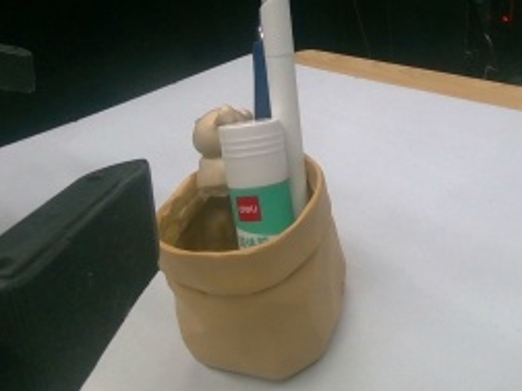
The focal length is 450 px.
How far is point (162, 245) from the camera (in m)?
0.17
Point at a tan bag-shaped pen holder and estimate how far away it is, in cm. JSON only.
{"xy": [257, 294], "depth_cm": 16.5}
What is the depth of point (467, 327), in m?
0.21
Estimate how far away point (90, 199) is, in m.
0.07
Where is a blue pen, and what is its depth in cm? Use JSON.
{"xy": [262, 83], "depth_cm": 20.2}
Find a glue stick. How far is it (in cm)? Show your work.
Location: (251, 141)
Edge pixels: (228, 187), (286, 178)
Size in pixels = √((286 - 228)² + (187 - 178)²) = 59 px
Actual size ≈ 2.3 cm
Distance from the camera = focal length · actual size / size in pixels = 450 · 2.3 / 59 = 17.5 cm
